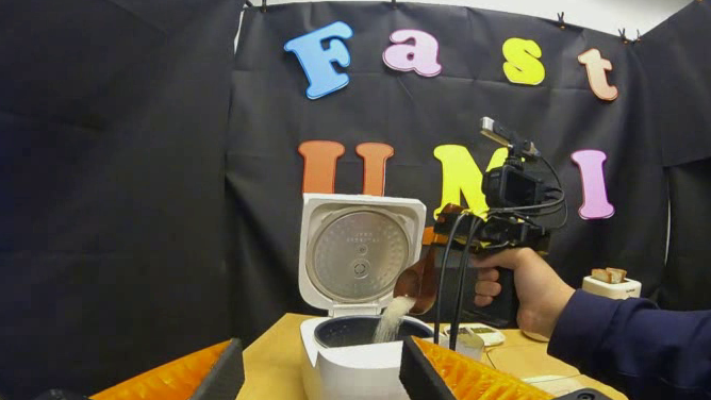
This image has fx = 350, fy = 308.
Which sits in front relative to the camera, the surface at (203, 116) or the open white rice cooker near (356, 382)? The open white rice cooker near (356, 382)
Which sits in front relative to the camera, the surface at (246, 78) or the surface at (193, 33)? The surface at (193, 33)
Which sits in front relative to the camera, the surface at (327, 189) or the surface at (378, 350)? The surface at (378, 350)
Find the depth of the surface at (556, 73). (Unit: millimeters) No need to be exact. 1065 millimeters
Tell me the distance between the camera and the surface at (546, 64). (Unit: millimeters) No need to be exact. 1069 millimeters
